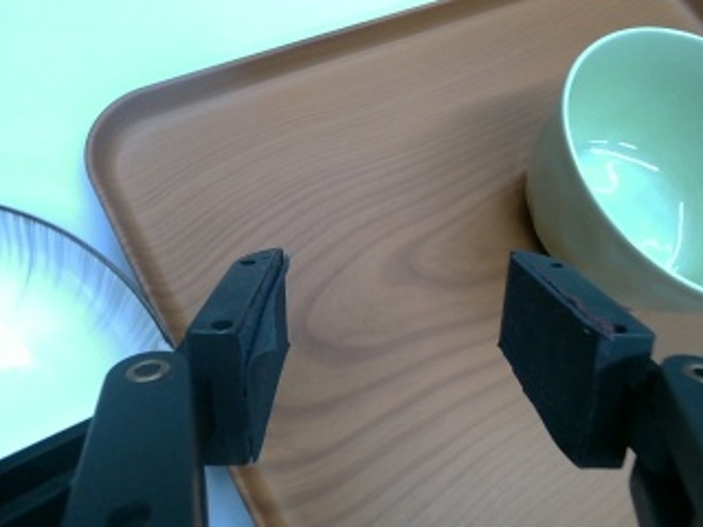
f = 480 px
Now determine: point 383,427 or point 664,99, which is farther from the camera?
point 664,99

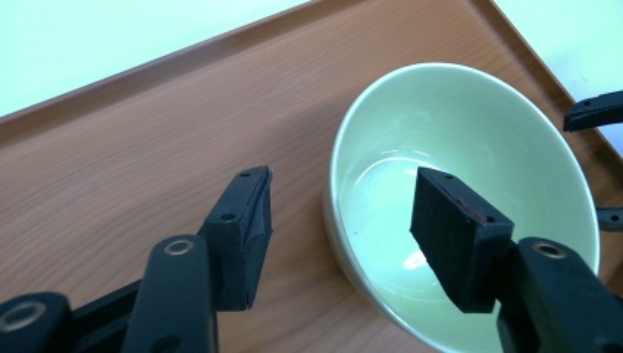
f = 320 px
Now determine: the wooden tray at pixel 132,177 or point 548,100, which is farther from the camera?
point 548,100

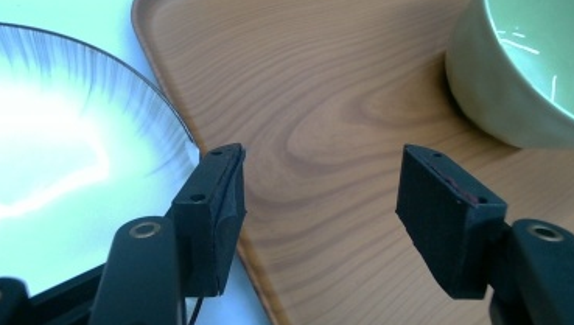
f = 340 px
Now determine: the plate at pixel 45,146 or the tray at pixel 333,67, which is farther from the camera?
tray

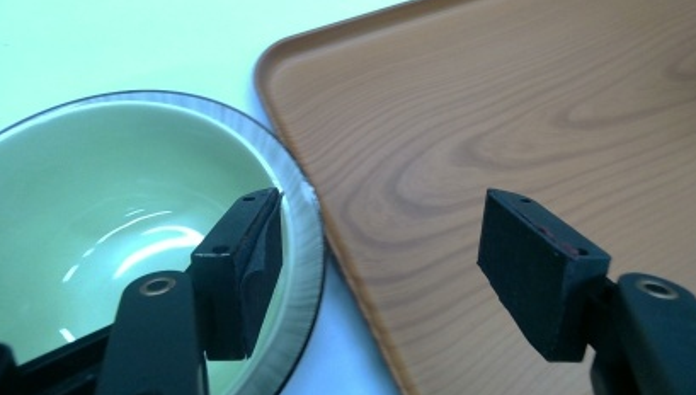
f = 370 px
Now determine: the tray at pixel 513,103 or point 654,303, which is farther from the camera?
tray at pixel 513,103

